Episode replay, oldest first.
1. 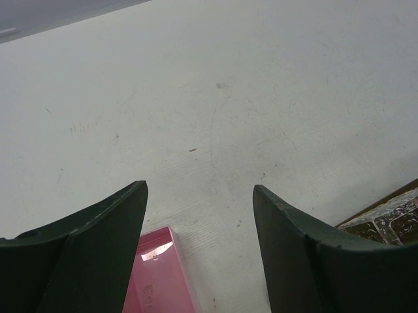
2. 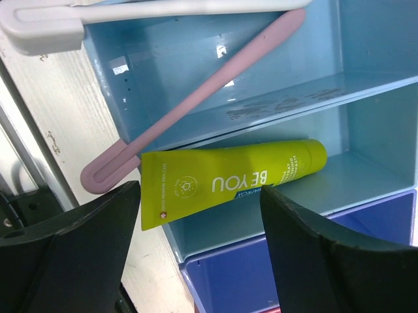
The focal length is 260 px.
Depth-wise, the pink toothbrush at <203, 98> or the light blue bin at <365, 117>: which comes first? Of the two, the pink toothbrush at <203, 98> and the light blue bin at <365, 117>, the one nearest the camera is the pink toothbrush.
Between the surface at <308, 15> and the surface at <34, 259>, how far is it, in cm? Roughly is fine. The distance from the surface at <34, 259> to the surface at <308, 15> is 22 centimeters.
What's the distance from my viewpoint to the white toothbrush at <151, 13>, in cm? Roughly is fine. The depth of the white toothbrush at <151, 13> is 12 centimeters.
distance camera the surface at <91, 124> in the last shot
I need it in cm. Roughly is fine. From the lens, the surface at <91, 124> in the last shot is about 20 centimeters away.
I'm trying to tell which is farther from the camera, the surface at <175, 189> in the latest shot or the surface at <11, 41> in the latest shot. Of the surface at <175, 189> in the latest shot and the surface at <11, 41> in the latest shot, the camera is farther from the surface at <175, 189> in the latest shot.
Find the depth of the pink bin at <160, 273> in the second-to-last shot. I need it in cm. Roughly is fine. The pink bin at <160, 273> in the second-to-last shot has a depth from the camera of 33 centimeters.
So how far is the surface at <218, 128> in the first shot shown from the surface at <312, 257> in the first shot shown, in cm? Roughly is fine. From the surface at <218, 128> in the first shot shown to the surface at <312, 257> in the first shot shown it is 36 centimeters.
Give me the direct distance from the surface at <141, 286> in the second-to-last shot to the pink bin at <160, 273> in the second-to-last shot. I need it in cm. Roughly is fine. A string stretched from the surface at <141, 286> in the second-to-last shot to the pink bin at <160, 273> in the second-to-last shot would measure 3 centimeters.
